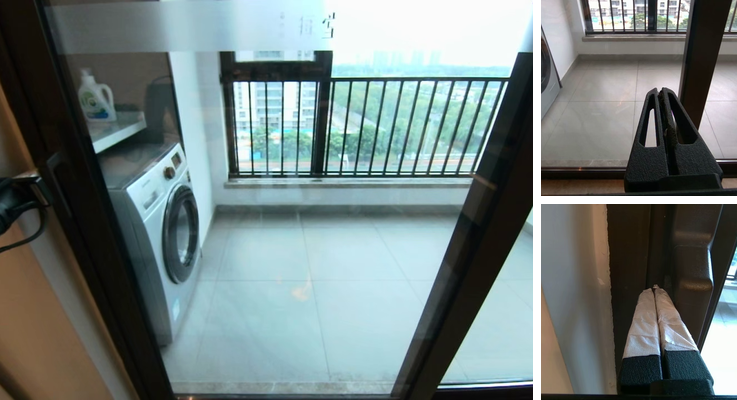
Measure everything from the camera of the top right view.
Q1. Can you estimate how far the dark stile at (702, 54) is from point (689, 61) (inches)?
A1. 1.8 inches

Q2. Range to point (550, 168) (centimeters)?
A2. 108.1 centimeters

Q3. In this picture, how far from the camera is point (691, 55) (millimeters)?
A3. 537 millimeters

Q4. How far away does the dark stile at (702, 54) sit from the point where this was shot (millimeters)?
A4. 532 millimeters

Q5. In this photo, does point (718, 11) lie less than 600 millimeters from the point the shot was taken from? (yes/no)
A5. yes

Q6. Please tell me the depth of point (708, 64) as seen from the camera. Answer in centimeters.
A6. 55.5 centimeters

